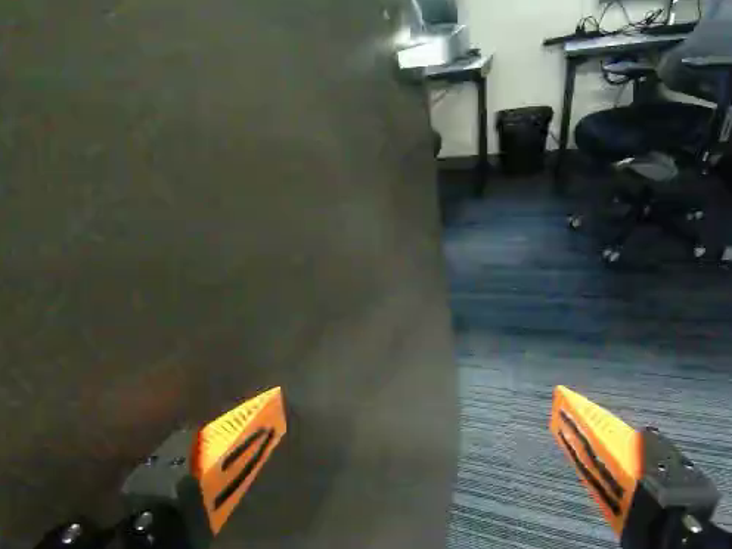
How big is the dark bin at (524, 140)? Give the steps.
Actual size ≈ 31.6 cm
Edge pixels: (499, 140), (545, 140)
Size in the image = 545 - 499 = 46 px
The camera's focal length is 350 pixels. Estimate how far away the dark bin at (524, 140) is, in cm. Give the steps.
Depth = focal length × actual size / size in the image = 350 × 31.6 / 46 = 240.4 cm
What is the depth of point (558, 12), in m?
2.122
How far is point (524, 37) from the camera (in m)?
2.253
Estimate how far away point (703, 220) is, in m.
1.791
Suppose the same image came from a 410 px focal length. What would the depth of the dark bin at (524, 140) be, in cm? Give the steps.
Depth = focal length × actual size / size in the image = 410 × 31.6 / 46 = 281.7 cm
